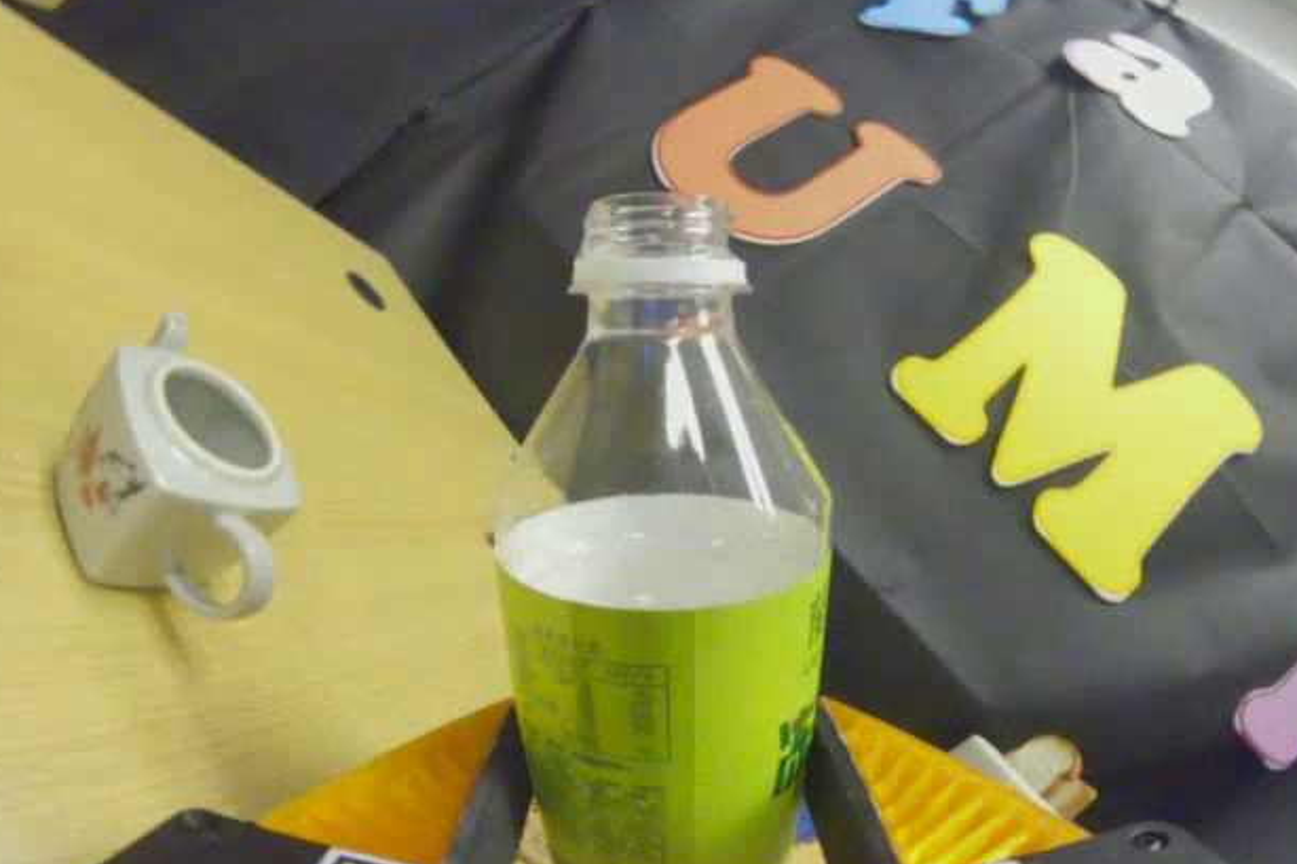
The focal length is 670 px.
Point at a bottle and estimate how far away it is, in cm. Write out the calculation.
Position in the image: (664, 495)
Endpoints: (499, 576), (826, 576)
Apparent span = 826 - 499 = 327 px
Physical span ≈ 5.6 cm
Depth = focal length × physical span / apparent span = 670 × 5.6 / 327 = 11.5 cm
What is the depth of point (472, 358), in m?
0.816
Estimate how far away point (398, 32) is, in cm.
86.0
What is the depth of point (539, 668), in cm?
10.8
